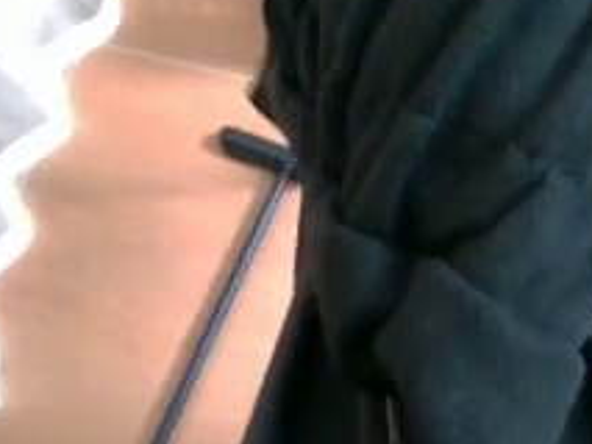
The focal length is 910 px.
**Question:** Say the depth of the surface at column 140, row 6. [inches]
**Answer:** 66.3 inches

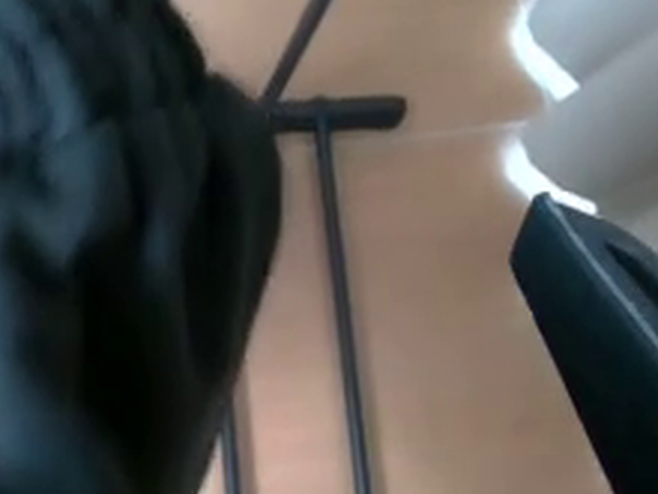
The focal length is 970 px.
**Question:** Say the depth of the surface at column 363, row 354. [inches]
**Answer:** 54.3 inches

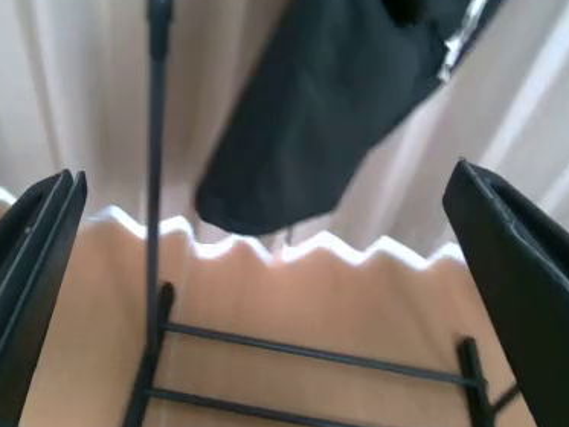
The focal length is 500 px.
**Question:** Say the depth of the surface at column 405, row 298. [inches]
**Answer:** 59.7 inches

